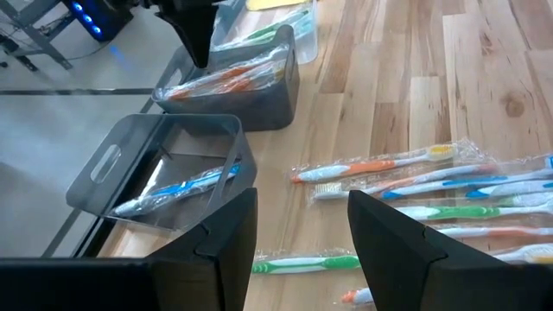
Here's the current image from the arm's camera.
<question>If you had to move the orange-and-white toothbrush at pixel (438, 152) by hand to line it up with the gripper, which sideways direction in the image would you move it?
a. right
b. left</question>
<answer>b</answer>
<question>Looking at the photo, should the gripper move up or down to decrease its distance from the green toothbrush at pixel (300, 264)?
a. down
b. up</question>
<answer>a</answer>
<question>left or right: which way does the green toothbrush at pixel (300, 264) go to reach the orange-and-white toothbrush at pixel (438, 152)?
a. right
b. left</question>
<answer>a</answer>
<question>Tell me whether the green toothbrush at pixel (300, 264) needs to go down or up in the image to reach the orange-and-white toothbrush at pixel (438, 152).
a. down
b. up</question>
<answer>b</answer>
